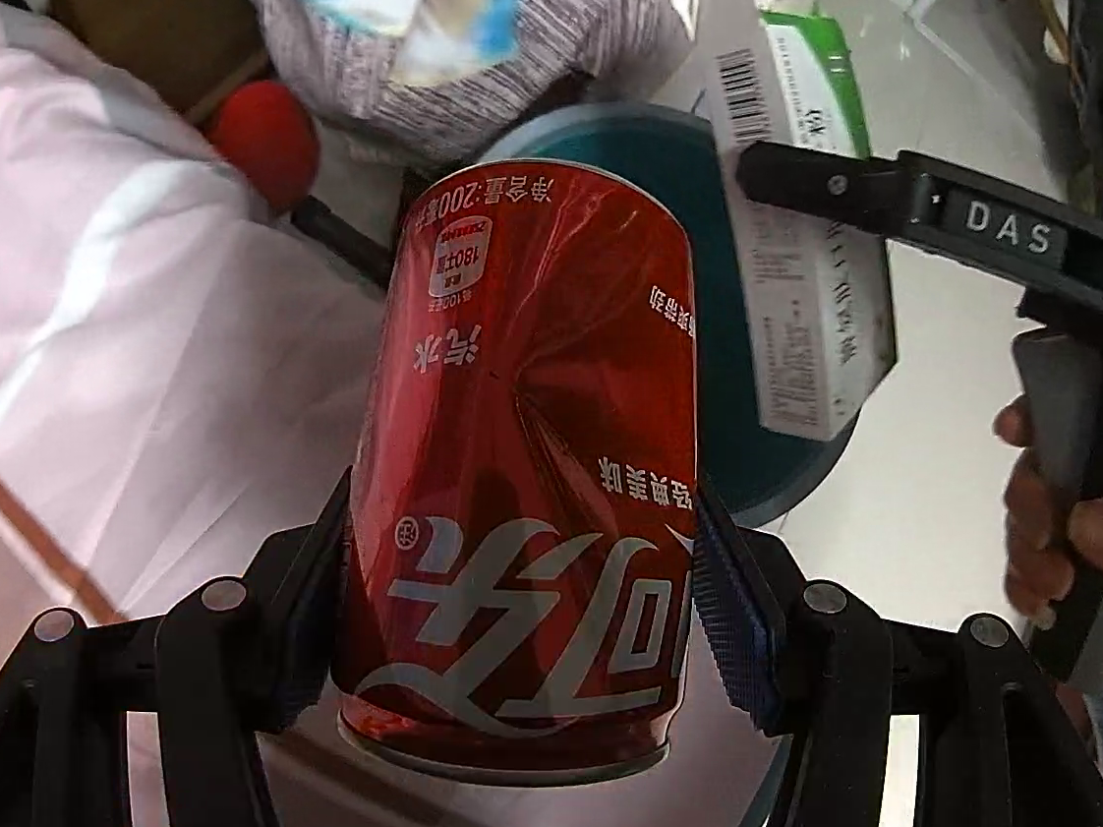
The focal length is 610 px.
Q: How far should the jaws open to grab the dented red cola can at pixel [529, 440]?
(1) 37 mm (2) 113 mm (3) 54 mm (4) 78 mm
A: 3
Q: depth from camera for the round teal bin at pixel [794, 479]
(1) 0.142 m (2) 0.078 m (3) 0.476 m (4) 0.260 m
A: 4
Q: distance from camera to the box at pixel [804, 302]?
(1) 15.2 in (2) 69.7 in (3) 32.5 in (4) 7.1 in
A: 4
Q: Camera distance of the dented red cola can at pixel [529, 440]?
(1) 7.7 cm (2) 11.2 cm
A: 1
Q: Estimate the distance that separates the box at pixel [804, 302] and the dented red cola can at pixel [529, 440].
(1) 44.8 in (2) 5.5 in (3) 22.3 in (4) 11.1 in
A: 2
